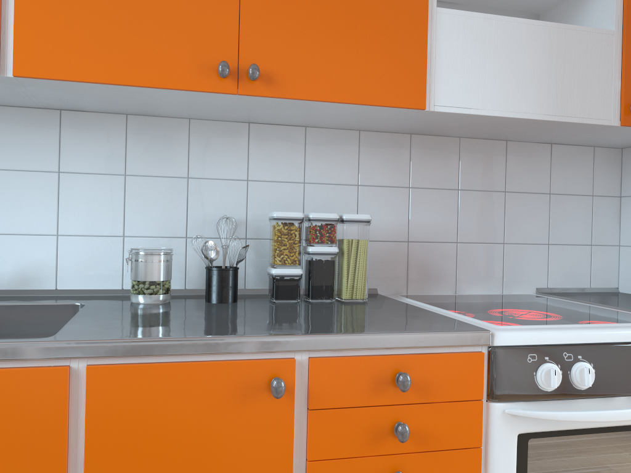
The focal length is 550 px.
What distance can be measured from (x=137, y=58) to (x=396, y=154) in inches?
36.3

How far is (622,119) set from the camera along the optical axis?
5.44ft

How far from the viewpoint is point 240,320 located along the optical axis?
1.25 m

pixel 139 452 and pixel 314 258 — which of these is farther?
pixel 314 258

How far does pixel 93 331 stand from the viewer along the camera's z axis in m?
1.08

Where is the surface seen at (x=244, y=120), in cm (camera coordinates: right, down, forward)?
(-17, -35, 171)

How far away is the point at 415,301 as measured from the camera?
5.47 feet

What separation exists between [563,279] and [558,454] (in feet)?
3.05

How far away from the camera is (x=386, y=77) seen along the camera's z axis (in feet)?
4.82

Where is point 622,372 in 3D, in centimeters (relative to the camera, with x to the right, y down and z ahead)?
(75, 33, 127)

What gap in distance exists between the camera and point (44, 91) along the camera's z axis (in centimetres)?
139

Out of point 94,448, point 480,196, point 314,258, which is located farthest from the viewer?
point 480,196

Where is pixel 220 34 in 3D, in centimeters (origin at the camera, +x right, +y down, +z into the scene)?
(-20, -49, 136)

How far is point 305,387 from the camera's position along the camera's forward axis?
111 cm

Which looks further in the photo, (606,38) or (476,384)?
(606,38)

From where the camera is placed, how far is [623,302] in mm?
1770

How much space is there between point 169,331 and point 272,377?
23 centimetres

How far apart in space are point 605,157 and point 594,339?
107cm

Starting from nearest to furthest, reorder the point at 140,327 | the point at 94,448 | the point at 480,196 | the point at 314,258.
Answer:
the point at 94,448 < the point at 140,327 < the point at 314,258 < the point at 480,196

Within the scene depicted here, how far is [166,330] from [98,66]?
2.14 ft

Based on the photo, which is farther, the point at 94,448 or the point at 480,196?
the point at 480,196

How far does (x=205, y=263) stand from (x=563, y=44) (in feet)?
4.04

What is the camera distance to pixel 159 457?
1036mm
